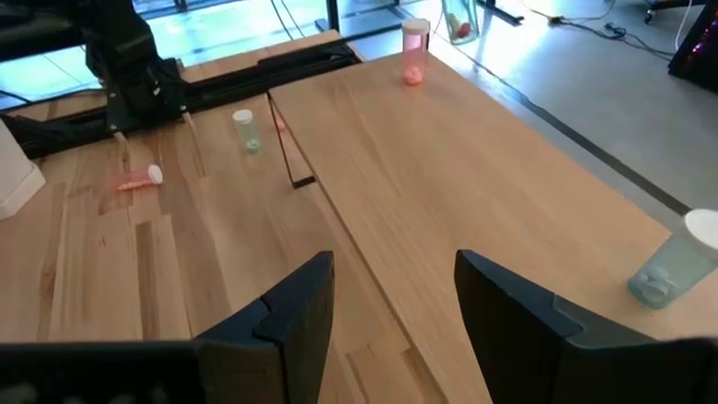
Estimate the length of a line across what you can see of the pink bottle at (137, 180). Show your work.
Actual span ≈ 7.4 cm
Opposite edges: (114, 188), (162, 172)
Apparent span = √((162 - 114)² + (188 - 172)²) = 51 px
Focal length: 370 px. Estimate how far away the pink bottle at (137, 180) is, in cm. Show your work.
Distance from the camera = focal length × actual span / apparent span = 370 × 7.4 / 51 = 53.7 cm
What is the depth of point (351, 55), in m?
0.698
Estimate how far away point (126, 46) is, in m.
0.521
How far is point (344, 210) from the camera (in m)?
0.273
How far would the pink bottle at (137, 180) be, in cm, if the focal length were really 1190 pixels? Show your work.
Distance from the camera = focal length × actual span / apparent span = 1190 × 7.4 / 51 = 172.7 cm
